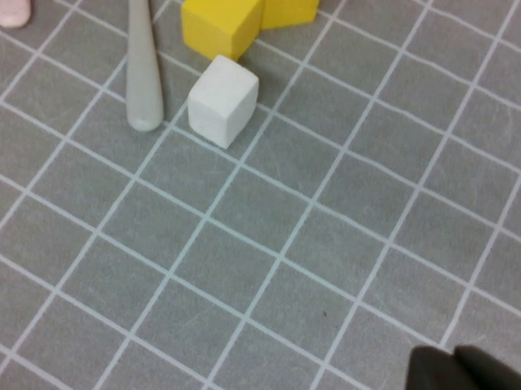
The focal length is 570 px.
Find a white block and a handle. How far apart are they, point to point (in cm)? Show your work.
White block: at (222, 97), depth ≈ 30.5 cm
Handle: at (144, 87), depth ≈ 33.6 cm
Gap in the image plane ≈ 4.8 cm
Depth gap = 33.6 - 30.5 = 3.1 cm
Straight-line distance = √(gap in the image plane² + depth gap²) = √(4.8² + 3.1²) = 5.7 cm
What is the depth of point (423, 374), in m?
0.105
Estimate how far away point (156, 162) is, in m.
0.333
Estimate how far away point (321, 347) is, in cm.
30.3
